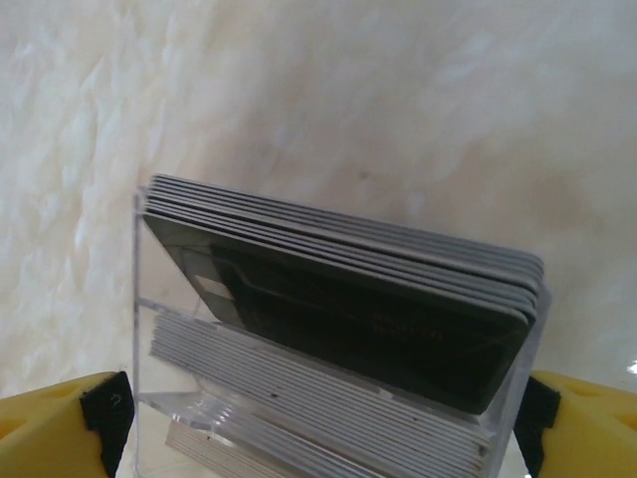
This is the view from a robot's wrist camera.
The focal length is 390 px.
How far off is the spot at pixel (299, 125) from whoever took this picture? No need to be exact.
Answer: Close to 6 inches.
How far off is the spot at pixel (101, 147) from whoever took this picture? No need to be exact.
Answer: Close to 8 inches.
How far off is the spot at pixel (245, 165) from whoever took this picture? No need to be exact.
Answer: Close to 7 inches.
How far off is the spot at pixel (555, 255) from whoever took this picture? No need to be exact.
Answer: Close to 5 inches.
